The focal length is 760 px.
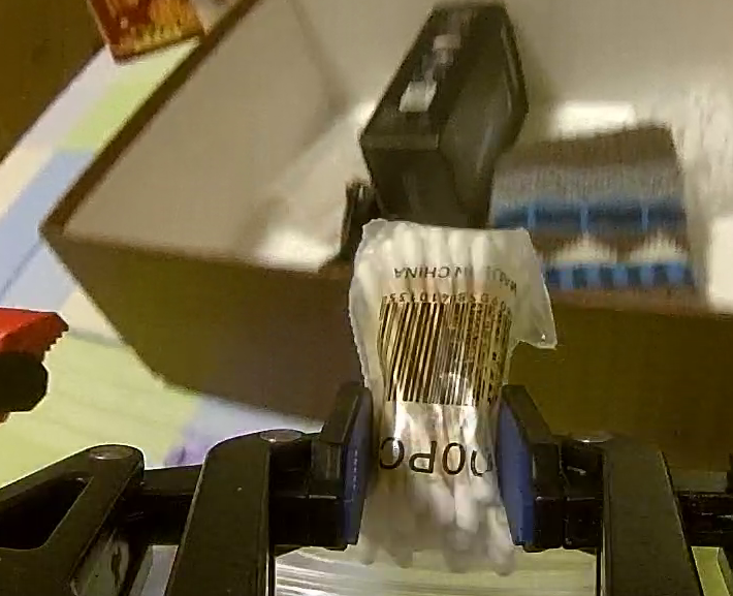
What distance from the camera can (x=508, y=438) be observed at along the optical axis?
0.118 metres

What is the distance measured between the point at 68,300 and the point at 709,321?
42.4 cm

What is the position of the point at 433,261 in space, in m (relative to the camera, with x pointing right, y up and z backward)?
(0.013, 0.007, -0.150)

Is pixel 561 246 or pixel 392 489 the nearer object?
pixel 392 489

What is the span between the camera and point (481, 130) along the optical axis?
0.399 metres

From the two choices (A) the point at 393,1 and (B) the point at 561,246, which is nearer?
(B) the point at 561,246

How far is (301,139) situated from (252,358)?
0.721ft

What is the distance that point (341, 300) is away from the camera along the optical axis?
269 millimetres

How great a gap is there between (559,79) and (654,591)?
426 millimetres

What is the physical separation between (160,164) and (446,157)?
0.157 metres

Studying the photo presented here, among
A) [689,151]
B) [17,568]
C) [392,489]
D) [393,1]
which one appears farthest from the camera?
[393,1]

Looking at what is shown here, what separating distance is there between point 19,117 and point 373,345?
1333 mm

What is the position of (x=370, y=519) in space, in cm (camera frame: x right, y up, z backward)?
(0.0, -3.9, -13.2)

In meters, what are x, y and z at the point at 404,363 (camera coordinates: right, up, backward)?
(0.007, -0.012, -0.140)

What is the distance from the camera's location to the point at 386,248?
15.5cm

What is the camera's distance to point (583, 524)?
0.310 feet

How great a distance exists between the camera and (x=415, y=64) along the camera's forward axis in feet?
1.314

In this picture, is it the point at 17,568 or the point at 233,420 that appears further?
the point at 233,420

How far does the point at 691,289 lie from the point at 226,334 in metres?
0.204

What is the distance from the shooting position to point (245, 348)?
337mm

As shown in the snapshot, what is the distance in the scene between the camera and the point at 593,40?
0.414 metres

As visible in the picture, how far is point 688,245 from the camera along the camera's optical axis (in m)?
0.332

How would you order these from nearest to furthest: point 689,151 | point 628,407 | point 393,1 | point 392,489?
1. point 392,489
2. point 628,407
3. point 689,151
4. point 393,1
